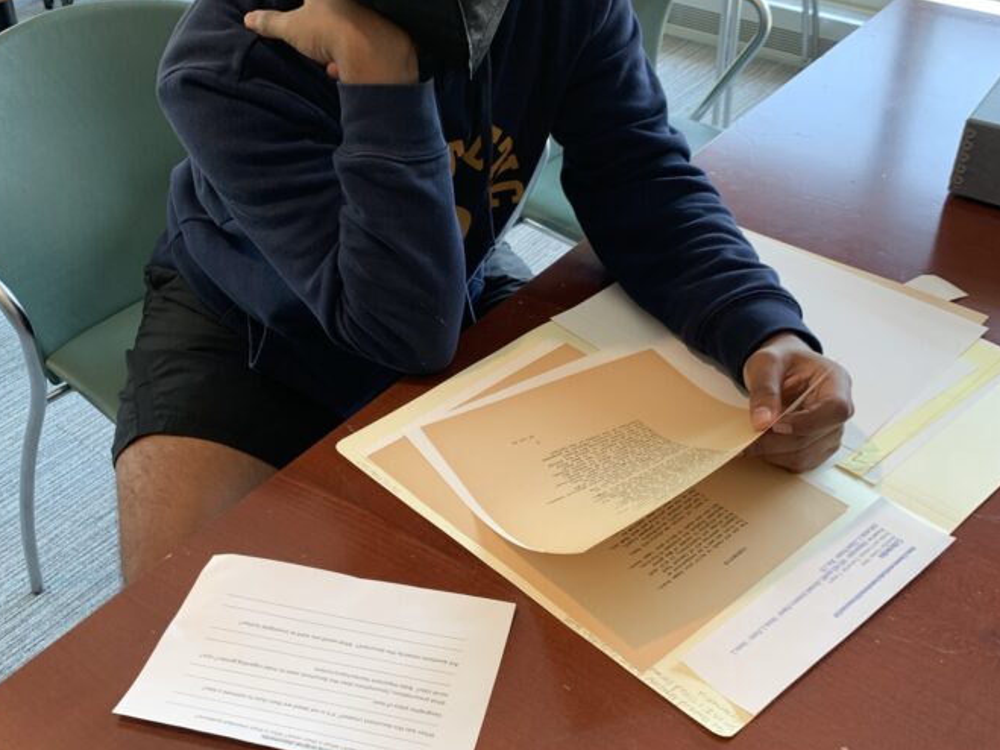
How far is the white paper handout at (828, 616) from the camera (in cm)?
78.0
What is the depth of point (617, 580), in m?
0.822
